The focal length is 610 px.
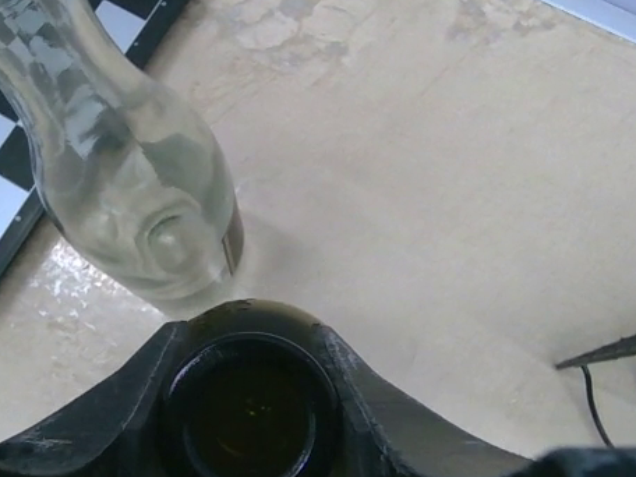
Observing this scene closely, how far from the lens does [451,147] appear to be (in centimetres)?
42.4

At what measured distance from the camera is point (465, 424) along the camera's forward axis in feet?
1.25

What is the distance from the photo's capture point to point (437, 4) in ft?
1.48

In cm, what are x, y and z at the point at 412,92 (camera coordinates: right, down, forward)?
(6.4, -10.0, 43.2)

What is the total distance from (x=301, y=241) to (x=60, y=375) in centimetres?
17.8

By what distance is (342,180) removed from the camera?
413 millimetres

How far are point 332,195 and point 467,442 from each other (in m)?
0.34

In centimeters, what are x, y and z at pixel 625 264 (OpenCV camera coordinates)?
(19.7, 1.7, 41.0)

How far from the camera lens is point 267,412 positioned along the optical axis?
4.15 inches

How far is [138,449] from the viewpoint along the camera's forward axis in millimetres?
78

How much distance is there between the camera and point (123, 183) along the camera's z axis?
8.02 inches

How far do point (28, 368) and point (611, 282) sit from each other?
1.243ft

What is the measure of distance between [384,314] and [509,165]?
0.13m

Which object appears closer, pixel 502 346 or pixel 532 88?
pixel 502 346

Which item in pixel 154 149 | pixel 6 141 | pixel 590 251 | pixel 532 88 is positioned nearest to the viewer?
pixel 154 149

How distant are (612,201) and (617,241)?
1.08 inches

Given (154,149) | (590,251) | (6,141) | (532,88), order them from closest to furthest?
(154,149)
(6,141)
(590,251)
(532,88)

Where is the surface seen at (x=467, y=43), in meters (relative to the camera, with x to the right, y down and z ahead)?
(0.104, -0.137, 0.444)

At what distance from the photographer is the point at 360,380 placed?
0.10 m

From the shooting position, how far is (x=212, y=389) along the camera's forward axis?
10.4 centimetres

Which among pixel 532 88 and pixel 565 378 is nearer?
pixel 565 378

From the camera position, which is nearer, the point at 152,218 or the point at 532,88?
the point at 152,218

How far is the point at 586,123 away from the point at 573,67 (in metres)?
0.04
